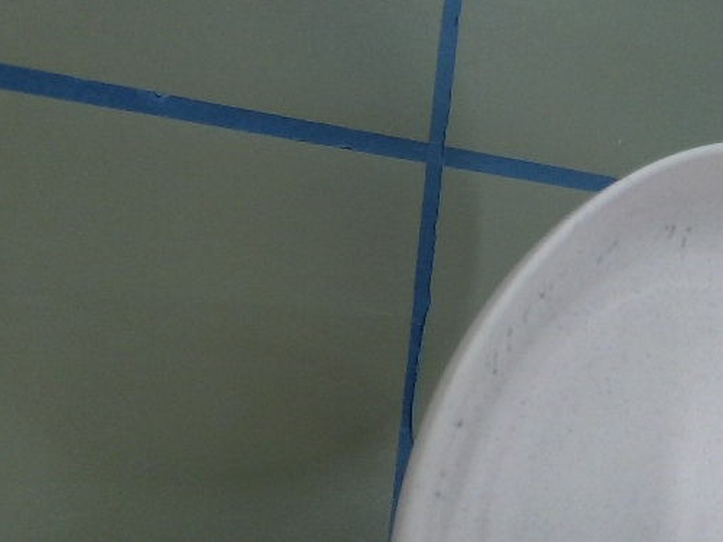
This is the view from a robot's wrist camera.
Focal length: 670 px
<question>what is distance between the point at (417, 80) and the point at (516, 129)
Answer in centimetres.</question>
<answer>~6.2 cm</answer>
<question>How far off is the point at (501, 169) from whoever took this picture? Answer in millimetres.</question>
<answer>~349 mm</answer>
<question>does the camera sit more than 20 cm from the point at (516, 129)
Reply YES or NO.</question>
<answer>YES</answer>
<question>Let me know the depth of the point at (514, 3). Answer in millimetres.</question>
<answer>~348 mm</answer>
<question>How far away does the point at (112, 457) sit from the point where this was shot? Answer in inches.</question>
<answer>~11.1 in</answer>
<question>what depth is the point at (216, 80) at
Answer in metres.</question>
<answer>~0.292 m</answer>
